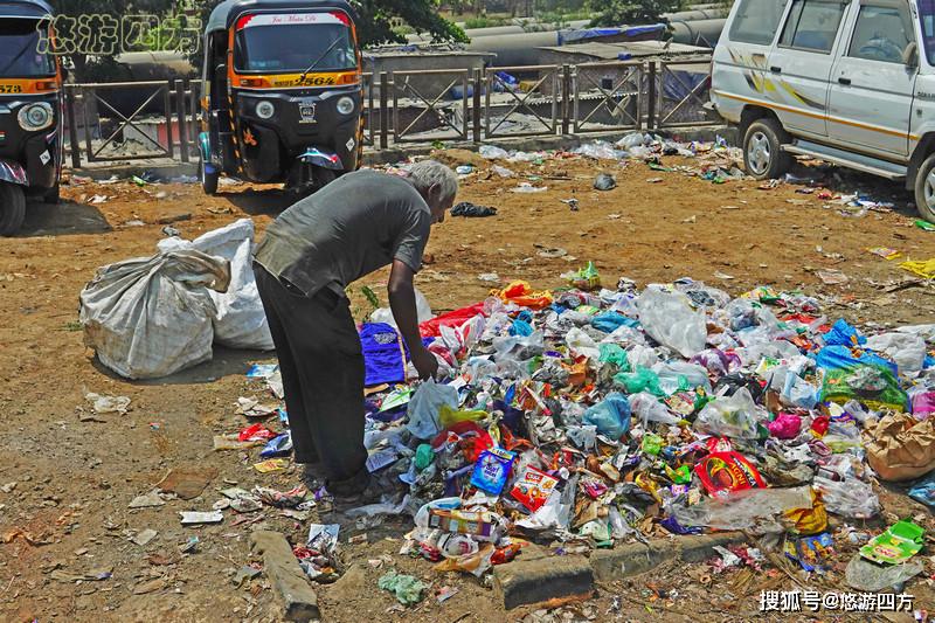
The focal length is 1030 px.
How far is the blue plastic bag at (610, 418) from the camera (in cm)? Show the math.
Edge pixels: (583, 415), (631, 415)
True span ≈ 23.4 cm
Span in the image = 631 − 583 = 48 px
Depth = focal length × true span ÷ span in the image = 1030 × 23.4 ÷ 48 = 502.1 cm
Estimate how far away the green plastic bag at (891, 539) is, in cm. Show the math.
Edge pixels: (871, 562), (921, 527)
True span ≈ 26.0 cm
Span in the image = √((921 − 871)² + (562 − 527)²) = 61 px
Depth = focal length × true span ÷ span in the image = 1030 × 26.0 ÷ 61 = 439.0 cm
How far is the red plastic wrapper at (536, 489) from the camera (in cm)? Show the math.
Edge pixels: (546, 473), (523, 506)
True span ≈ 17.9 cm
Span in the image = √((546 − 523)² + (506 − 473)²) = 40 px
Depth = focal length × true span ÷ span in the image = 1030 × 17.9 ÷ 40 = 460.9 cm
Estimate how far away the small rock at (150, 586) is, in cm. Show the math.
Edge pixels: (133, 592), (166, 581)
True span ≈ 13.9 cm
Span in the image = √((166 − 133)² + (592 − 581)²) = 35 px
Depth = focal length × true span ÷ span in the image = 1030 × 13.9 ÷ 35 = 409.1 cm
